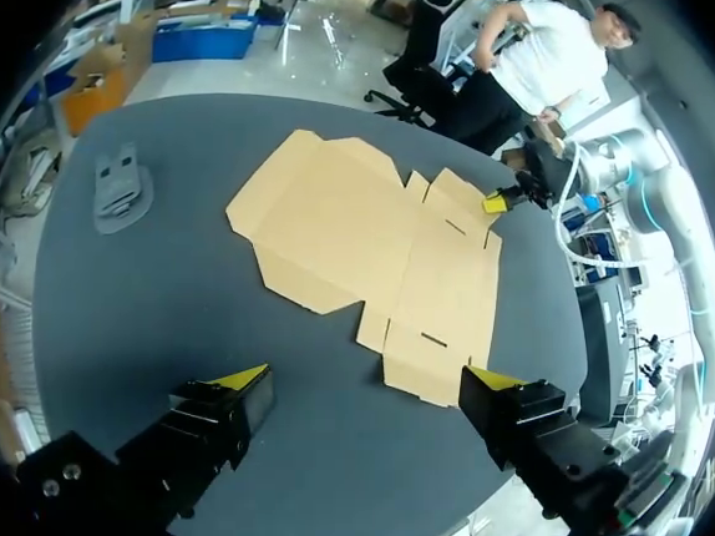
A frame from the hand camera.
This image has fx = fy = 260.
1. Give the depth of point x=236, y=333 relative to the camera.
The camera is 8.7 in from point x=236, y=333.
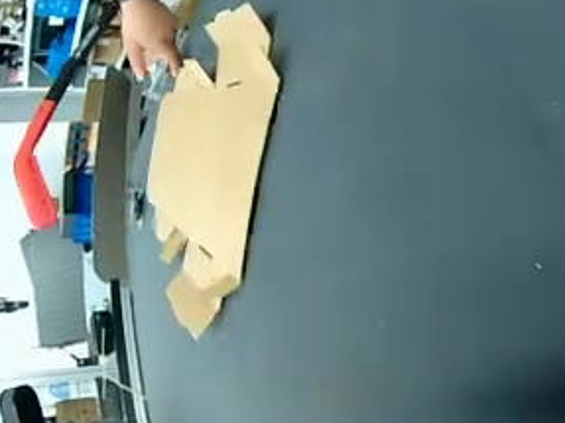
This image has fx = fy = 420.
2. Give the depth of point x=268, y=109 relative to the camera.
The camera is 13.8 in from point x=268, y=109.
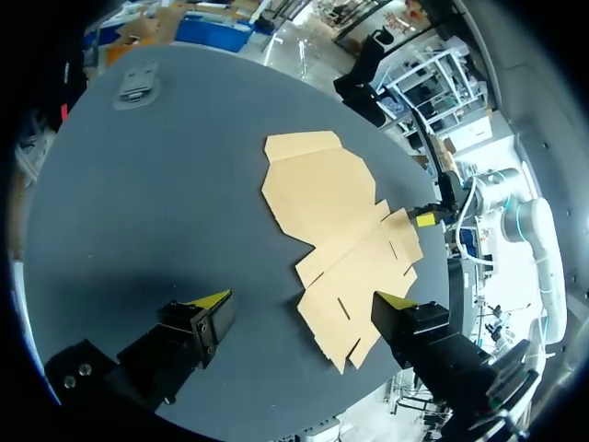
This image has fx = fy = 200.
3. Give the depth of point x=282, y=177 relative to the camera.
The camera is 10.8 in from point x=282, y=177.
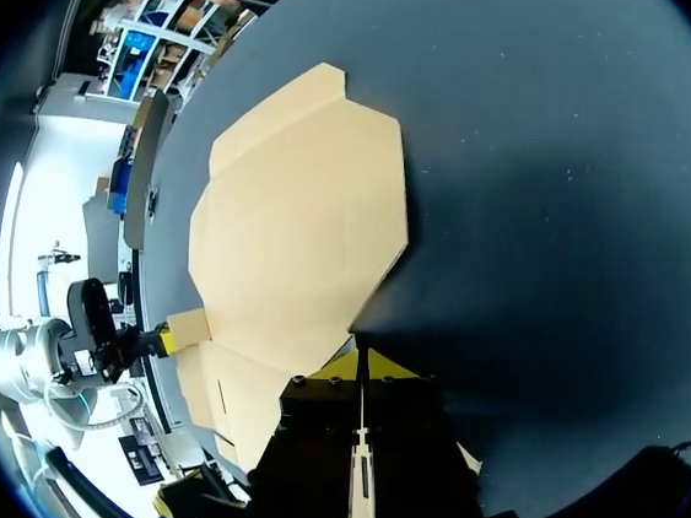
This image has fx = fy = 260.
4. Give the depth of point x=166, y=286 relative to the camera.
The camera is 14.8 in from point x=166, y=286.
